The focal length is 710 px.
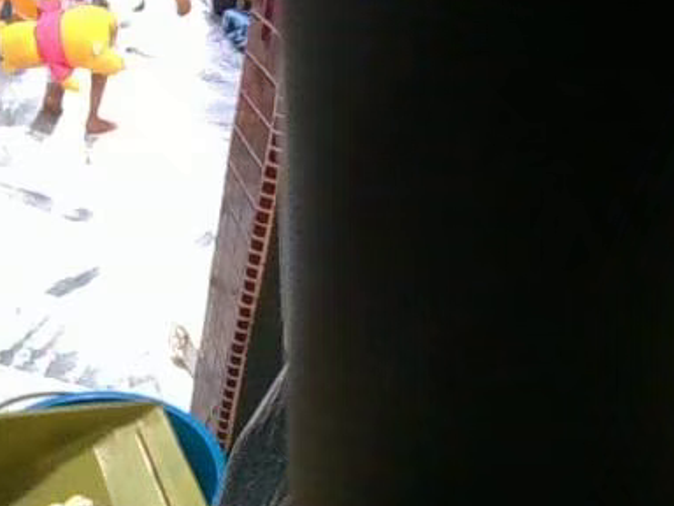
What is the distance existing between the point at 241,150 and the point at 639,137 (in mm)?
832

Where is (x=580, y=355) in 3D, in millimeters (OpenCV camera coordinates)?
(22, 9, 63)

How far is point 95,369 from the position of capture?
1.27 metres

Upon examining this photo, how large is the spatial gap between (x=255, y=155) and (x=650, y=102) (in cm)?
76.8

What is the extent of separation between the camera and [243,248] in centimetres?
85.1

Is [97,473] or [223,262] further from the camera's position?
[223,262]

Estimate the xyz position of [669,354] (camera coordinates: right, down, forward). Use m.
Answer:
(0.030, 0.009, 0.063)

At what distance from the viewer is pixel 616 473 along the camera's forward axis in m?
0.06

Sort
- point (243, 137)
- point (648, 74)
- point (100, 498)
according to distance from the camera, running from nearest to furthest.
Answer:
point (648, 74) < point (100, 498) < point (243, 137)

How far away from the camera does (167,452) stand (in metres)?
0.66

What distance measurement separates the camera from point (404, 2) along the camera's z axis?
0.06 m

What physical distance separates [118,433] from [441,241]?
660mm

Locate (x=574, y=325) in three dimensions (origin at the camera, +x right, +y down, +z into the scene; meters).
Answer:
(0.021, 0.007, 0.063)

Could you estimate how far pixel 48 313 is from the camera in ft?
4.54

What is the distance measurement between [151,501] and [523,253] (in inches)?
24.79

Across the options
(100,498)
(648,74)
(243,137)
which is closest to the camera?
(648,74)

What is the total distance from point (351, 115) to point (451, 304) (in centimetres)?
1.9

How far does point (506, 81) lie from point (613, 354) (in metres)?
0.03

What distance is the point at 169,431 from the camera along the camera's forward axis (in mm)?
678

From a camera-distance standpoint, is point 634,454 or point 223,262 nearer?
point 634,454

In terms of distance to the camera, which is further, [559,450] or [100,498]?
[100,498]

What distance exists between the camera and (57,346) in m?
1.31

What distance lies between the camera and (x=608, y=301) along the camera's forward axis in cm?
6.2
